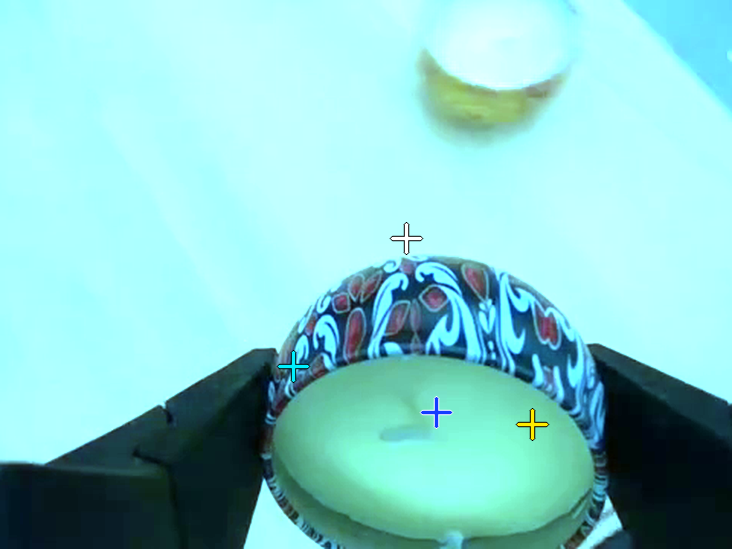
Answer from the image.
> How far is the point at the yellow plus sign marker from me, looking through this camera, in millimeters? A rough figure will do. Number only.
76
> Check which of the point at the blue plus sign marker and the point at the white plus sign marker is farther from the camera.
point at the white plus sign marker
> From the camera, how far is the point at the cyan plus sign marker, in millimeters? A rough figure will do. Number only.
78
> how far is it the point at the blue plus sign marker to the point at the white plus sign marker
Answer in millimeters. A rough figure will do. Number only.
140
